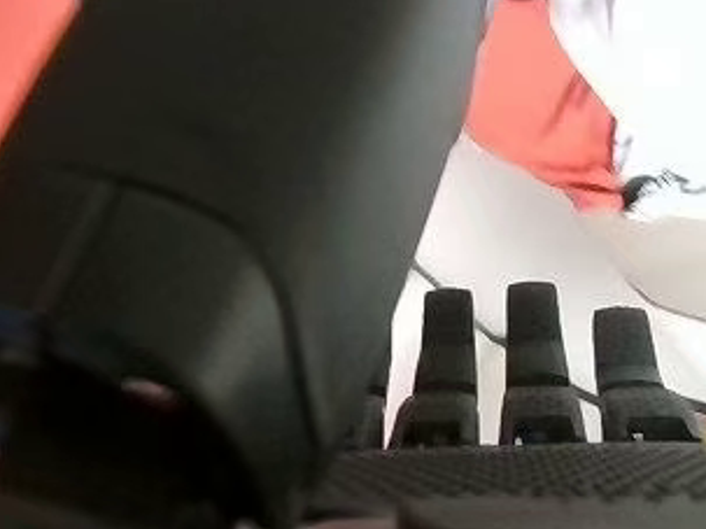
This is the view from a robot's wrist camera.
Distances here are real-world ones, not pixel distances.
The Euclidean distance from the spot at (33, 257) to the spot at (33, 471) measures 0.016 meters.
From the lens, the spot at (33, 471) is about 0.054 meters away.
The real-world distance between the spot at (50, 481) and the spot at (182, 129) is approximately 0.027 meters.
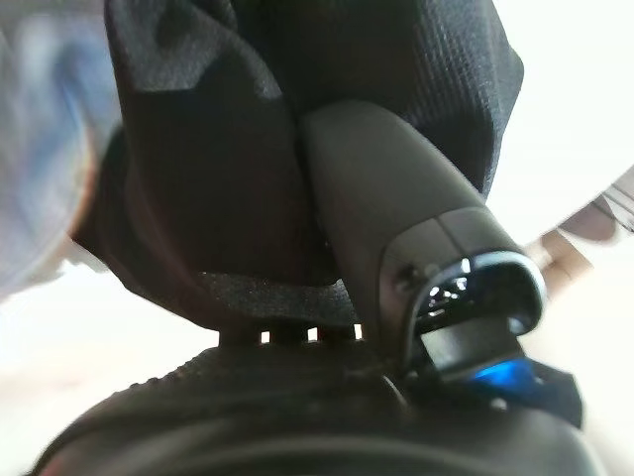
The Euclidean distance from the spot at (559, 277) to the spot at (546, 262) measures 0.080 meters.
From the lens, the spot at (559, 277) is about 1.350 meters away.
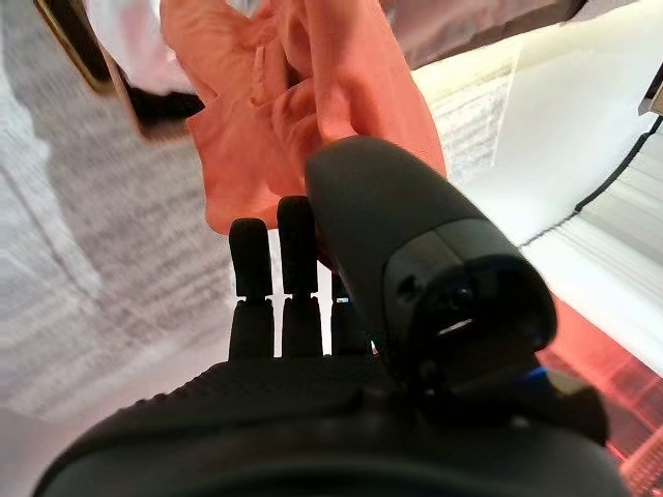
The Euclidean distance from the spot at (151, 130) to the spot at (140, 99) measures 0.040 meters.
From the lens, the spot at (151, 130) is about 0.428 meters away.
